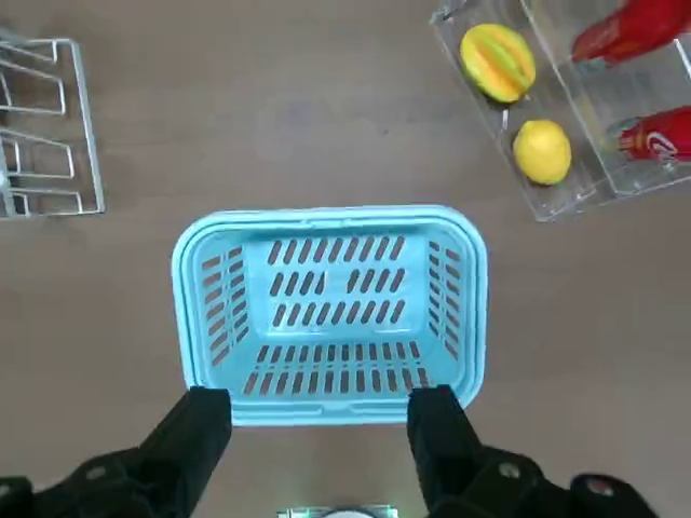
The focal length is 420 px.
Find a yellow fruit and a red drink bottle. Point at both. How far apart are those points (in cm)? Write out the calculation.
Yellow fruit: pixel (542, 150), depth ≈ 51.2 cm
Red drink bottle: pixel (655, 139), depth ≈ 40.5 cm
Difference across the image ≈ 6.5 cm
Depth difference = 51.2 - 40.5 = 10.7 cm
Total distance = √(difference across the image² + depth difference²) = √(6.5² + 10.7²) = 12.5 cm
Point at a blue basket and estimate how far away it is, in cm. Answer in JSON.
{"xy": [329, 307], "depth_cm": 61.6}
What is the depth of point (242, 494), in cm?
68.4
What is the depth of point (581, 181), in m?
0.577
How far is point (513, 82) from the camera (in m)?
0.503
